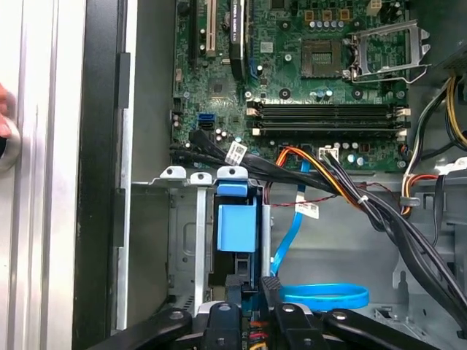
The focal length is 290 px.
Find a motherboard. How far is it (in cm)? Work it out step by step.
Location: (265, 82)
Endpoints: (174, 86), (406, 86)
Size in the image = 406 − 174 = 232 px
True size ≈ 24.2 cm
Distance = focal length × true size ÷ size in the image = 290 × 24.2 ÷ 232 = 30.2 cm
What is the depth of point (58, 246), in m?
0.34
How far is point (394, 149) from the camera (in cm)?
29.4
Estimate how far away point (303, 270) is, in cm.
31.2
